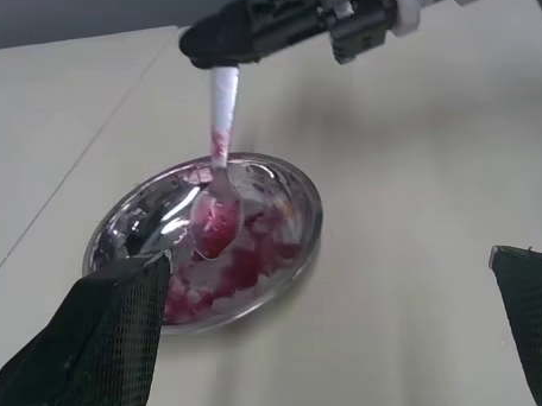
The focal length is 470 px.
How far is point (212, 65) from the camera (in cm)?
24.2
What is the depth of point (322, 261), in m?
0.260
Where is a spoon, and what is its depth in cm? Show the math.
Location: (216, 208)
Endpoints: (215, 68), (215, 258)
Size in the image = 258 - 68 = 190 px
True size: about 10.6 cm
Distance = focal length * true size / size in the image = 470 * 10.6 / 190 = 26.2 cm
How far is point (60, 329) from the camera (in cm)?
6.5
